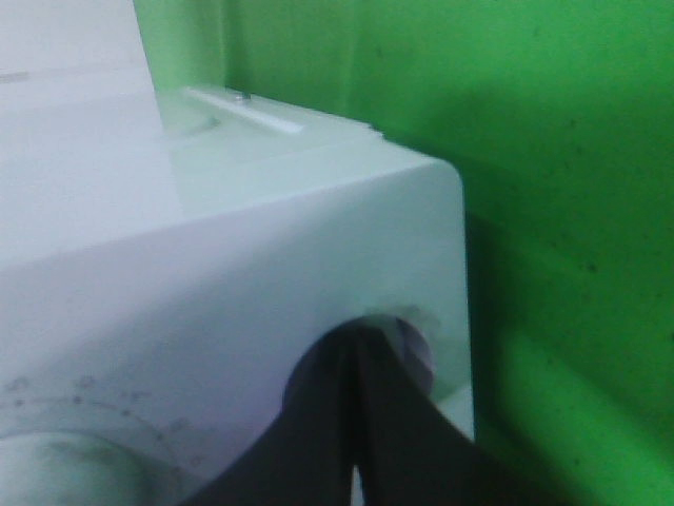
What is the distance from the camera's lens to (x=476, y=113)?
0.13 metres

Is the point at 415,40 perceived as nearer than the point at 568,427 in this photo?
No

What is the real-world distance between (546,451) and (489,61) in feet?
0.30

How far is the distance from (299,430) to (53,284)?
44 mm

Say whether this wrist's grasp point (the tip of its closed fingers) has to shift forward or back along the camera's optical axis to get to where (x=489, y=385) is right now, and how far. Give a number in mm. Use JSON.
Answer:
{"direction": "forward", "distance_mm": 22}

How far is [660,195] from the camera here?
8.7 centimetres

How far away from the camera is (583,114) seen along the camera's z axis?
9.7 centimetres

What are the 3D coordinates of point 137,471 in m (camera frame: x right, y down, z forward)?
(-0.034, 0.040, 0.090)

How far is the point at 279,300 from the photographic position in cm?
9.7

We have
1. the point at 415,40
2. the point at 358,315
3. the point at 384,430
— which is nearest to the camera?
the point at 384,430

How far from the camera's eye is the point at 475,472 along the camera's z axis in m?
0.07

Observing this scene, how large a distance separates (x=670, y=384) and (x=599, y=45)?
6.0 cm

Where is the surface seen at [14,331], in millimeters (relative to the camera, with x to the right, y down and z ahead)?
(-49, 15, 81)

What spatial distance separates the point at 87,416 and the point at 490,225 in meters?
0.09

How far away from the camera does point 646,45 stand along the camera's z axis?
0.08 m

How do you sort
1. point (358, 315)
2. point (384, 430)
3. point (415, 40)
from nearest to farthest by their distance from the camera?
point (384, 430), point (358, 315), point (415, 40)

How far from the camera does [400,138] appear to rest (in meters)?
0.16

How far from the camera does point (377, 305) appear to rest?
105 mm

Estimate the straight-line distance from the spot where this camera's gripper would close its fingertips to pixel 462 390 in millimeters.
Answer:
29

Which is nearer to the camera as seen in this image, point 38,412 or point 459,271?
point 38,412

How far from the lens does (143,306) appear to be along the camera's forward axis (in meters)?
0.09

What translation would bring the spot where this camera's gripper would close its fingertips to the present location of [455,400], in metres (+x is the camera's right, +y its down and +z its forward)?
(0.027, 0.007, 0.000)

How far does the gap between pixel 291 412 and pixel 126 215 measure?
45mm

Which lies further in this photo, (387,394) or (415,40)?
(415,40)

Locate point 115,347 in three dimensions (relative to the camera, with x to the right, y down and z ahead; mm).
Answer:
(-36, 19, 87)

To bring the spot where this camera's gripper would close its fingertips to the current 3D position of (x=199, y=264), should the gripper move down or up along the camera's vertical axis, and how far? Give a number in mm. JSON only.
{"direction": "up", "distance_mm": 26}

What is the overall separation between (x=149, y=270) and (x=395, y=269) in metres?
0.05
